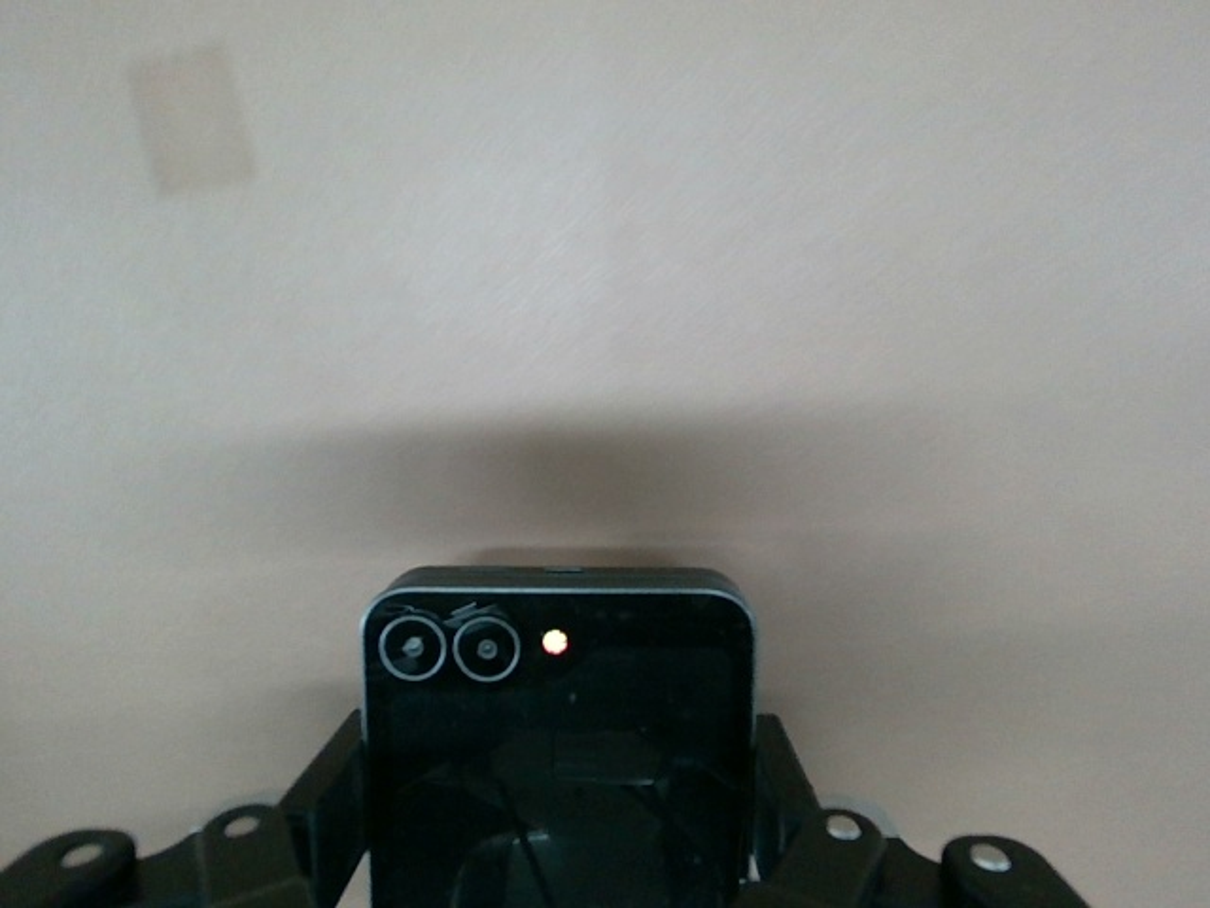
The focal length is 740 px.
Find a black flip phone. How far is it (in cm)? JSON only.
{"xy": [560, 714], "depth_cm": 13.1}
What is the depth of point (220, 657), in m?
0.180
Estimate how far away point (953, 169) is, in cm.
16.7
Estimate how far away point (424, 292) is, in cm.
16.8
